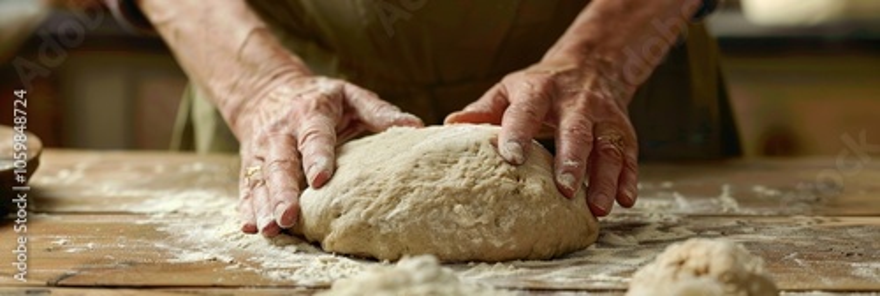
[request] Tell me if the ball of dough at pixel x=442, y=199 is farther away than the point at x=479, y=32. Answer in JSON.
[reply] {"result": false}
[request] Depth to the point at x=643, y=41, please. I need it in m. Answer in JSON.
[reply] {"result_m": 1.598}
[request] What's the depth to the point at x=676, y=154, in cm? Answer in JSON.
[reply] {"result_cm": 186.7}
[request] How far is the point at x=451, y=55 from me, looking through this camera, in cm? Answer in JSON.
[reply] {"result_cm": 172.7}
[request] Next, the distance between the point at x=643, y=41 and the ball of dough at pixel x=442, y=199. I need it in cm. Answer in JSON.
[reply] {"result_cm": 38.7}
